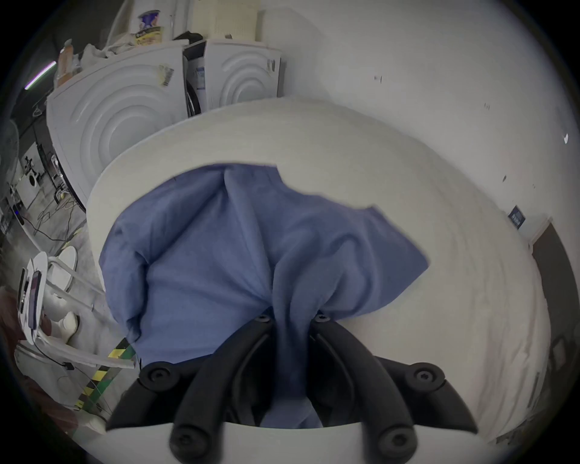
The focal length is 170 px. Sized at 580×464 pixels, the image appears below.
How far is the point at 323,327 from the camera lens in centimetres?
7.9

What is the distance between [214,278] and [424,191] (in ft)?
1.360

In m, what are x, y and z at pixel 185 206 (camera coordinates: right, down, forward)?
(-0.120, -0.030, 0.174)

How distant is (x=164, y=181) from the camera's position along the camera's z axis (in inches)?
8.85

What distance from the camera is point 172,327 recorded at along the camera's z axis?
10.9 cm

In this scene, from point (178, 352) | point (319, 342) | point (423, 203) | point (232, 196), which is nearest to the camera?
point (319, 342)

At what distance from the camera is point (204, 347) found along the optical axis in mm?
104

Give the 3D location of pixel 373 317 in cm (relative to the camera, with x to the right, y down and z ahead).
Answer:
(8.2, 8.3, 14.2)

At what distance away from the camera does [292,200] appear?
0.204 meters

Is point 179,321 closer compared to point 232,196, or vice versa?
point 179,321

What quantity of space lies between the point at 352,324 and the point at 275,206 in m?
0.149

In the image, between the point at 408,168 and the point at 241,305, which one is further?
the point at 408,168

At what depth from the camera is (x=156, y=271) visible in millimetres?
134

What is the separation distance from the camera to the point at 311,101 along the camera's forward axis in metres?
0.701

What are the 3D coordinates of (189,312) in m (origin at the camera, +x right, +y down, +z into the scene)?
(-0.086, 0.068, 0.120)

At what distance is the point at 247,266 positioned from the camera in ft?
0.480

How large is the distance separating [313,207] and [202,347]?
175 millimetres

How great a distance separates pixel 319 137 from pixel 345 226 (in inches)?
11.67

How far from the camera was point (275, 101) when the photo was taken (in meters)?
0.603

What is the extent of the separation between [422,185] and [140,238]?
1.669 ft

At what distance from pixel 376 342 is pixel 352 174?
25.9cm

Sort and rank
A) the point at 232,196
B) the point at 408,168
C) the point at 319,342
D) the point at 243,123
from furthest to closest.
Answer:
the point at 243,123 → the point at 408,168 → the point at 232,196 → the point at 319,342

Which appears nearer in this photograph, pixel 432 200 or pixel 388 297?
pixel 388 297
